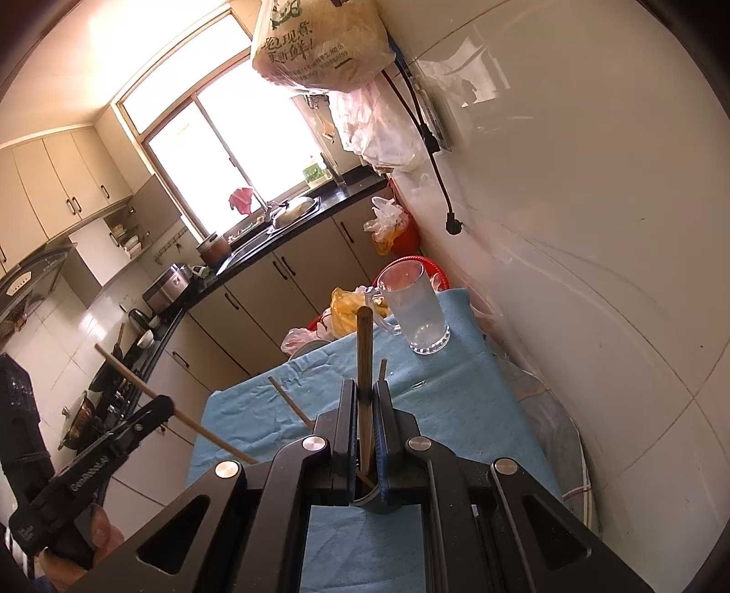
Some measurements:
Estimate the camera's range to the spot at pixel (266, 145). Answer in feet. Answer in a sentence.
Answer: That's 5.3 ft.
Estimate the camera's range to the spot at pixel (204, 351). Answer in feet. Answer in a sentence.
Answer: That's 5.2 ft.
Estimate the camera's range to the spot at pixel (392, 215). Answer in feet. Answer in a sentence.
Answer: That's 3.8 ft.
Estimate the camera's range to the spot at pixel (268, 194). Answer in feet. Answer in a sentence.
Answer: That's 5.9 ft.
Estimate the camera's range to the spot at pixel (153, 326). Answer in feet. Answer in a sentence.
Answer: That's 5.0 ft.
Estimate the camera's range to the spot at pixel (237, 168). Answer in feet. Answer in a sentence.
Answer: That's 5.4 ft.
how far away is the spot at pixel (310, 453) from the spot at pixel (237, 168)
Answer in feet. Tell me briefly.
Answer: Roughly 6.9 ft in a straight line.
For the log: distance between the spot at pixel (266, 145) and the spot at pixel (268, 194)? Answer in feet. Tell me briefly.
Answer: Approximately 1.2 ft.
